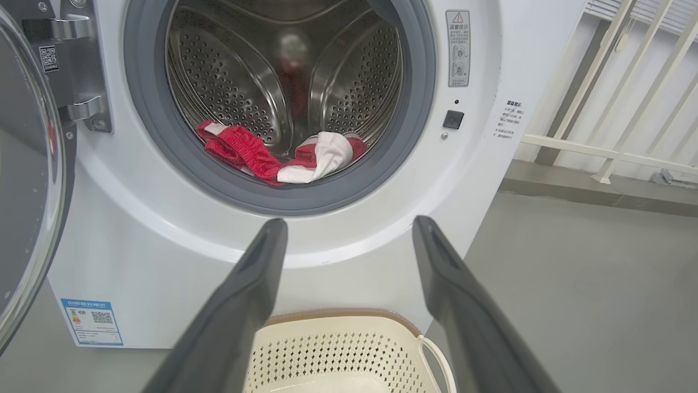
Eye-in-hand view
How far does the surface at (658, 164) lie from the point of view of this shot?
1515 millimetres
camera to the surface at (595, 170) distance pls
1587 millimetres
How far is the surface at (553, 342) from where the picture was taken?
778 millimetres
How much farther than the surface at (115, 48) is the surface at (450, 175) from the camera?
142 millimetres
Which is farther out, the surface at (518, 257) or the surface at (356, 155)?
the surface at (518, 257)
